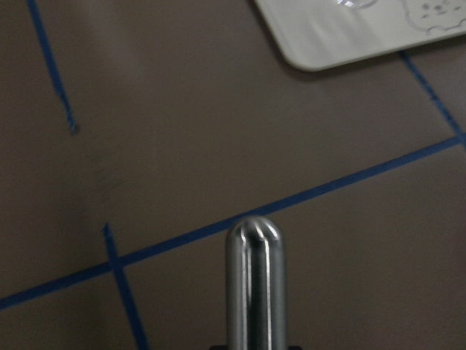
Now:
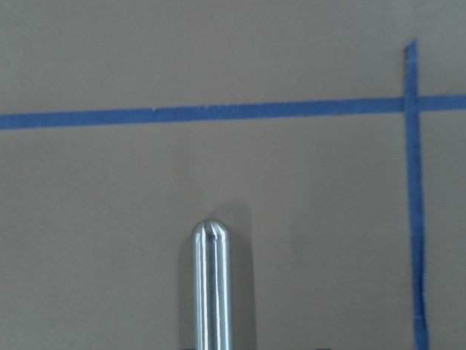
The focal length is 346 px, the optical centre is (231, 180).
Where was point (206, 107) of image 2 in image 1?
out of view
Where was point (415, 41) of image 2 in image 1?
[106, 223]
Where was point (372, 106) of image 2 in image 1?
[86, 276]
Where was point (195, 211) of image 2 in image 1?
out of view
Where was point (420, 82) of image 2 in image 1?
[117, 248]
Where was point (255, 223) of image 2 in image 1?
out of view
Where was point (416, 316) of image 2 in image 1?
out of view
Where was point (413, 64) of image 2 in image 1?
[109, 238]
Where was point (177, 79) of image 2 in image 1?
out of view
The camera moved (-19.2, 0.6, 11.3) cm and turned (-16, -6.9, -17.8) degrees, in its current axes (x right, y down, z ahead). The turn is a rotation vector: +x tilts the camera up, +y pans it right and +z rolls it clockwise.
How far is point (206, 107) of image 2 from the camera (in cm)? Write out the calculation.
In image 1: out of view, so can't triangulate
Depth ≈ 22.7 cm
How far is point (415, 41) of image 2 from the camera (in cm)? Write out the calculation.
In image 1: (106, 223)
Lens distortion: small
With the camera's turn undone = (106, 223) rotated by (16, 6.9, 17.8) degrees = (157, 94)
Parallax in x = 157 - 415 = -258 px
Pixels from centre = 157 - 231 = -74 px
Depth = (focal length * move right - pixels from centre * move ahead) / parallax = (346 * (-19.2) - (-74) * 11.3) / (-258) = (-6643.2 - (-836.2)) / (-258) = -5807 / (-258) = 22.5 cm
